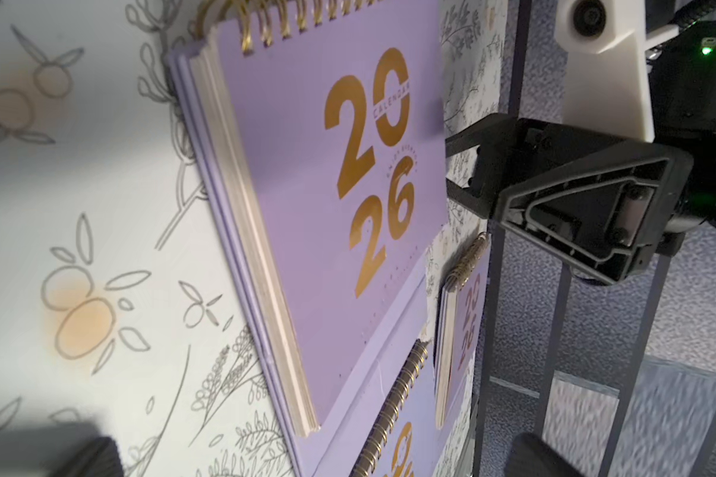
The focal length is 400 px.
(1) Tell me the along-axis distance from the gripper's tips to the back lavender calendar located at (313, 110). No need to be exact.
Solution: Approx. 7 cm
